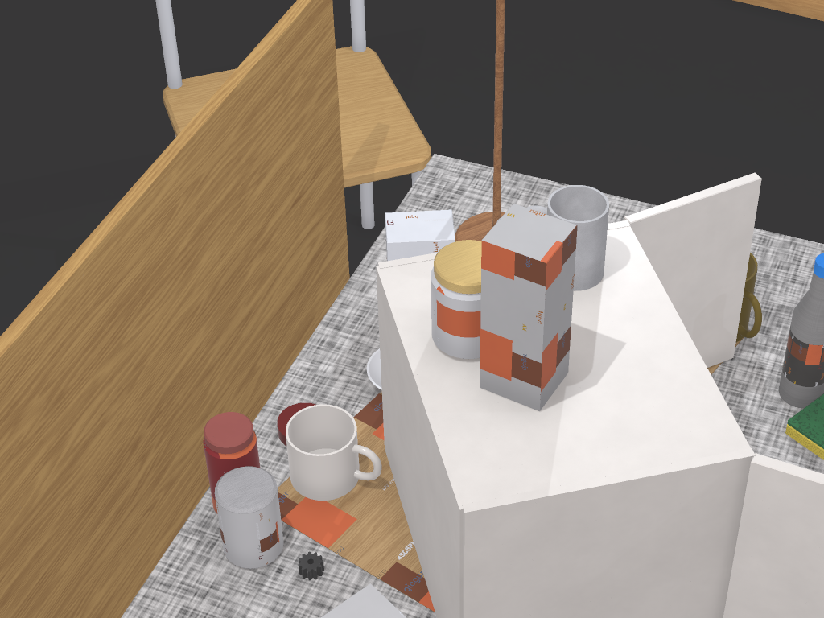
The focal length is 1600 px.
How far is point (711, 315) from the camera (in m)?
2.107
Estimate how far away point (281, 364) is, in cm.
263.1
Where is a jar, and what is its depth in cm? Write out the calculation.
Position in the image: (457, 299)
Edges: (455, 241), (455, 356)
Size in pixels = 356 - 241 = 115 px
Real size ≈ 12.6 cm
Depth = focal length * real size / size in pixels = 1600 * 12.6 / 115 = 175.3 cm
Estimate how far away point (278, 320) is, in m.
2.574
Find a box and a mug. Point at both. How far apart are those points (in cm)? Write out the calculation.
Box: pixel (526, 305), depth ≈ 160.2 cm
Mug: pixel (326, 438), depth ≈ 206.4 cm
Gap in the image plane ≈ 28.3 cm
Depth gap = 206.4 - 160.2 = 46.2 cm
Distance = sqrt(gap in the image plane^2 + depth gap^2) = sqrt(28.3^2 + 46.2^2) = 54.2 cm
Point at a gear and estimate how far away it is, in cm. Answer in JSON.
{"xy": [311, 566], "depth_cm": 191.8}
